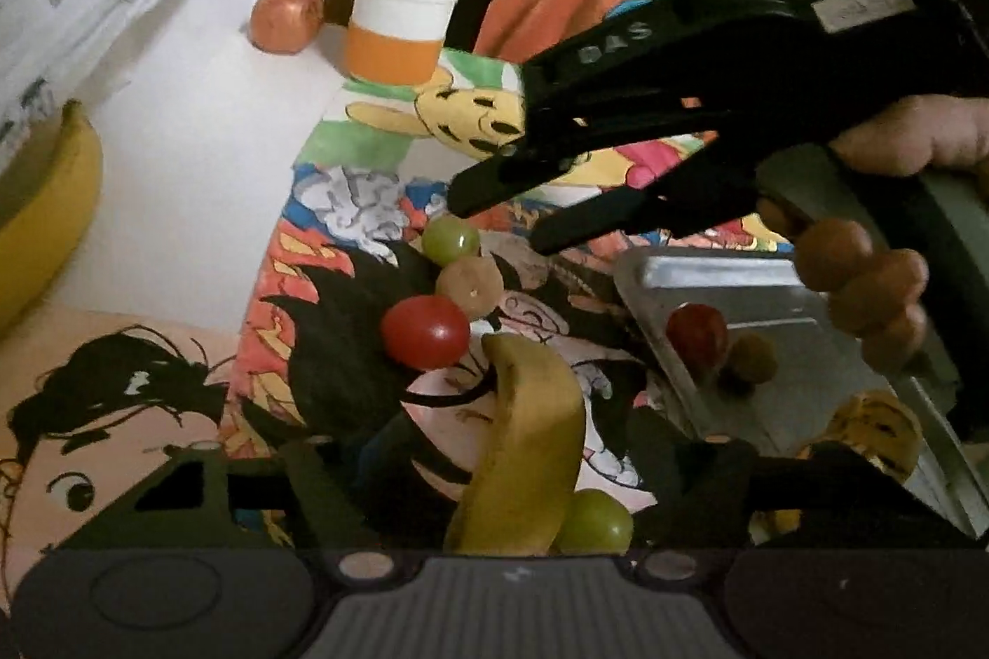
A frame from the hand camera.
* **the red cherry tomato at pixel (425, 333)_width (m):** 0.03
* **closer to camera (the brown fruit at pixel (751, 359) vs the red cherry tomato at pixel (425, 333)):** red cherry tomato
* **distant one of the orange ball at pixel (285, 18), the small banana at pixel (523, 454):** orange ball
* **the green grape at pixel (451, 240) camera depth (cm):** 23
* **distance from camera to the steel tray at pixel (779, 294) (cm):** 32
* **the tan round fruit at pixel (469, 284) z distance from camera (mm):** 203
